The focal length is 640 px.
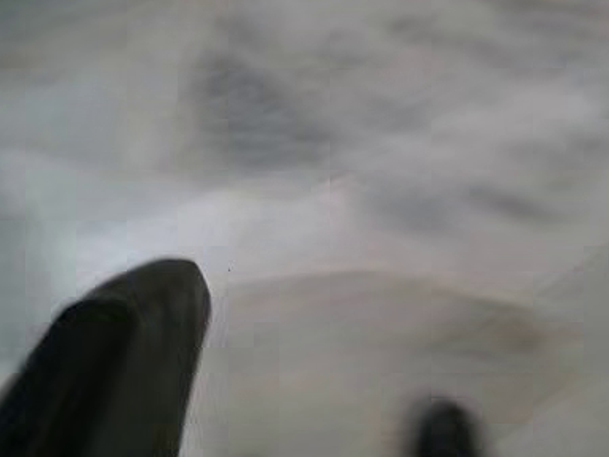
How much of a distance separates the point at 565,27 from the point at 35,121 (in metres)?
0.63

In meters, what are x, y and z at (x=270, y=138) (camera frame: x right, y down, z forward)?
(-0.037, -0.097, 0.704)

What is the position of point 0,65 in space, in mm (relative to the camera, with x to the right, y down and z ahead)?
(-380, -203, 812)

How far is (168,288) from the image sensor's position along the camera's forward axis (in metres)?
0.09

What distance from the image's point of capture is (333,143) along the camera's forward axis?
68.0 cm

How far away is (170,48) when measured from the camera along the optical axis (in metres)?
0.77

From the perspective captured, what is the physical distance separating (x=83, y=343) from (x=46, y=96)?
804mm

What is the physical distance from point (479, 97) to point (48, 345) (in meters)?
0.67

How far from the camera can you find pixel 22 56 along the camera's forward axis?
0.81 metres

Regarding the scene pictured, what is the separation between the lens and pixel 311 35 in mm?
725

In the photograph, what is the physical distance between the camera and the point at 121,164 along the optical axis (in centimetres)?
75.9

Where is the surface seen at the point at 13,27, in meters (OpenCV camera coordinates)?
(-0.365, -0.251, 0.814)

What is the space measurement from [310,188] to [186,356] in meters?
0.58

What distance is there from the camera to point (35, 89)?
0.80 metres

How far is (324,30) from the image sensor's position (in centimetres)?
72.3

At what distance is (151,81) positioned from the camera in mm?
765
